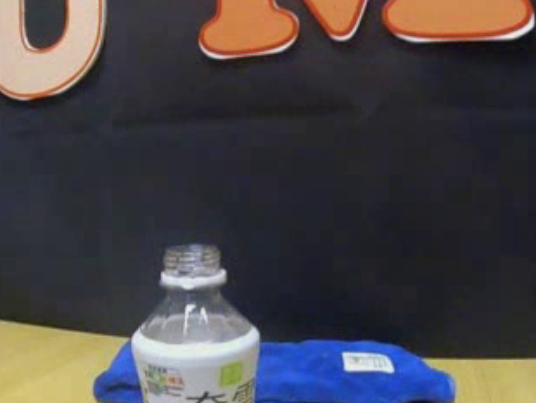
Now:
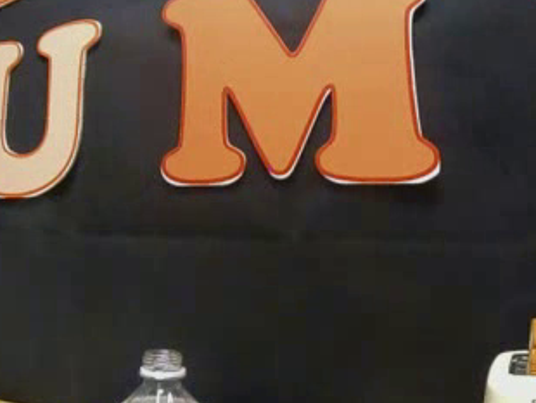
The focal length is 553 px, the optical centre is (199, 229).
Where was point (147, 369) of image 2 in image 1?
[171, 274]
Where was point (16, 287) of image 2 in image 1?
[51, 199]
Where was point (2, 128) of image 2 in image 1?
[21, 25]
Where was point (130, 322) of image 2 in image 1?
[183, 222]
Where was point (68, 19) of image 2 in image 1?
out of view
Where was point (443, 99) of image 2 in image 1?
out of view
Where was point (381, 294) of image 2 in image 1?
[477, 178]
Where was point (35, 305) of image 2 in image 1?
[73, 216]
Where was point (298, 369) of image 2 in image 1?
[381, 273]
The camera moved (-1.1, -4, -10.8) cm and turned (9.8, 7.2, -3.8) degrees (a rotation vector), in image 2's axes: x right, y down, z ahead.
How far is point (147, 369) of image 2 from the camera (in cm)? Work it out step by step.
Same point in image 1: (171, 274)
Lens distortion: too large to triangulate
Depth ≈ 31.5 cm
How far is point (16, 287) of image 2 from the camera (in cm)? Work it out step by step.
Same point in image 1: (51, 199)
Lens distortion: too large to triangulate
Depth ≈ 77.7 cm
